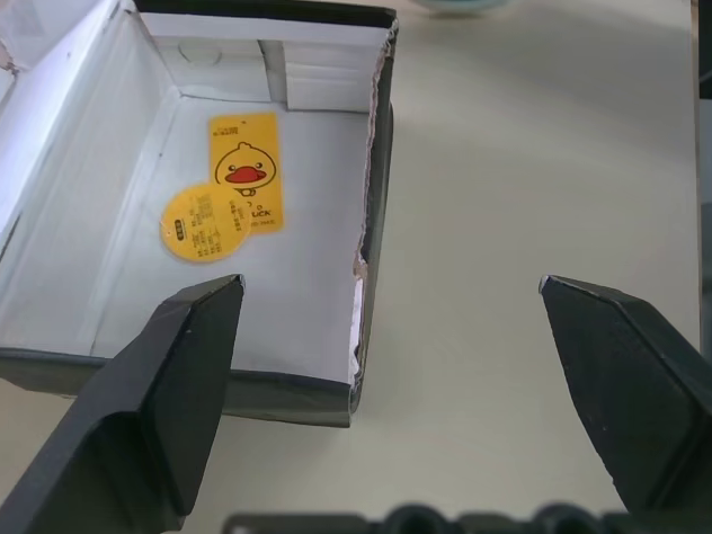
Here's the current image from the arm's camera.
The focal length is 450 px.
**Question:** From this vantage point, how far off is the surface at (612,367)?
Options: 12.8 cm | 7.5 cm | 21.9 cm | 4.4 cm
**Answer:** 7.5 cm

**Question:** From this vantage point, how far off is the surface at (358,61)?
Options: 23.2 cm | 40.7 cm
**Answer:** 23.2 cm

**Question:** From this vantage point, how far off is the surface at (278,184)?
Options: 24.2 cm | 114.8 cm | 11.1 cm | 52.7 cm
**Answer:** 24.2 cm

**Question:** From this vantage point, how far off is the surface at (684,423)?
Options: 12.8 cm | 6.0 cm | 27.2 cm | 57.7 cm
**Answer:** 6.0 cm

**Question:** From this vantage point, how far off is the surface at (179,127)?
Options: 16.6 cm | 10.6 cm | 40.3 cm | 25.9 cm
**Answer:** 25.9 cm

